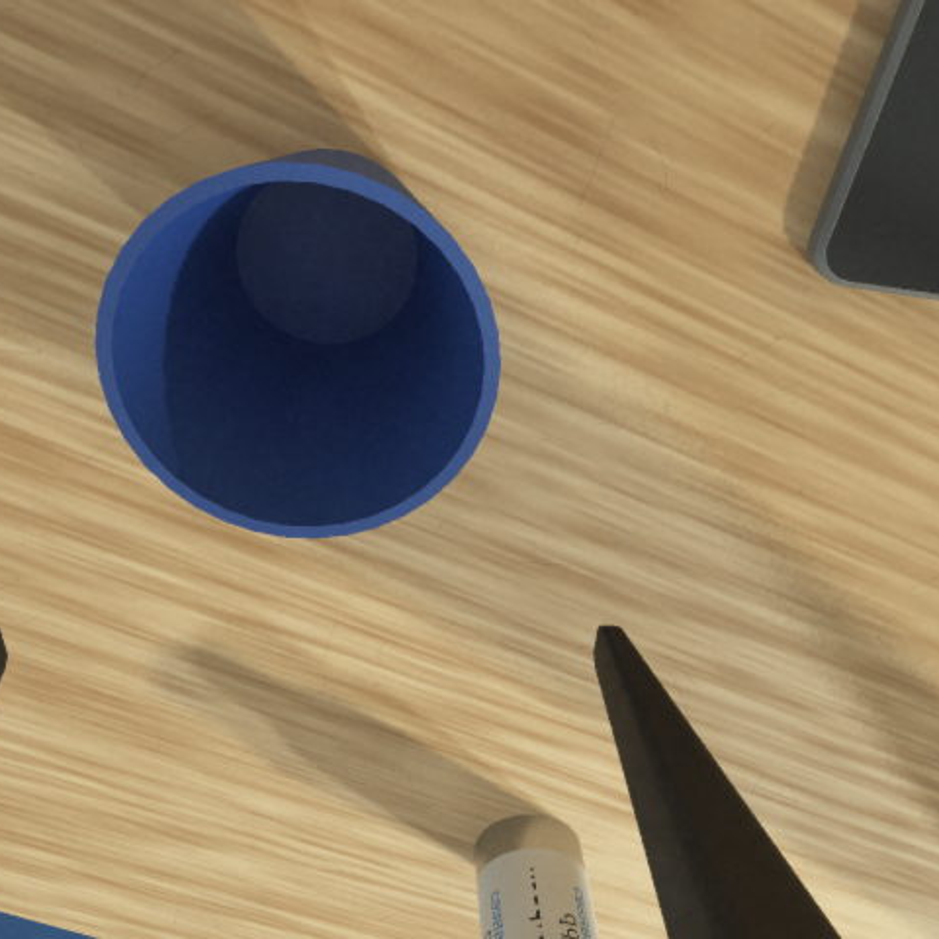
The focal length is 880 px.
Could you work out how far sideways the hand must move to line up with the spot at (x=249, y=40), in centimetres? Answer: Left 1.9 cm
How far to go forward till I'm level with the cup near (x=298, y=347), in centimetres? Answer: About 12.8 cm
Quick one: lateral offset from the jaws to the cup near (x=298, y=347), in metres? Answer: Left 0.010 m
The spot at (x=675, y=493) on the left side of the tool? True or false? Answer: False
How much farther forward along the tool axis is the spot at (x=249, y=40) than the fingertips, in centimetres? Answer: About 13.9 cm
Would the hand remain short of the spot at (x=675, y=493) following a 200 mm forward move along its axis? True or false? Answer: False
